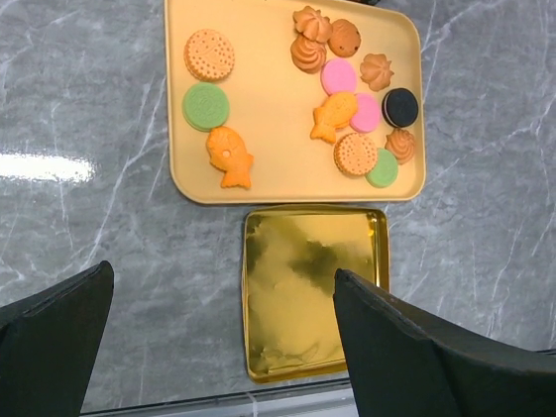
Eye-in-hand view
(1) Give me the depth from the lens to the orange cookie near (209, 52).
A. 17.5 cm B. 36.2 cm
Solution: B
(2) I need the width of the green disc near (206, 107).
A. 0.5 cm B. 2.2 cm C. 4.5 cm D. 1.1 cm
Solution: C
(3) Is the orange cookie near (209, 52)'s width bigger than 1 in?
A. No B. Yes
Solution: B
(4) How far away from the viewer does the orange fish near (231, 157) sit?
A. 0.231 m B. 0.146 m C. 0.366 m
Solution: C
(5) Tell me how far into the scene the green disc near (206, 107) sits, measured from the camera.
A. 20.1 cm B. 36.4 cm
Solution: B
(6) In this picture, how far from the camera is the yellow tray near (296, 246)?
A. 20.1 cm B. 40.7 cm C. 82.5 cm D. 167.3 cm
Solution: B
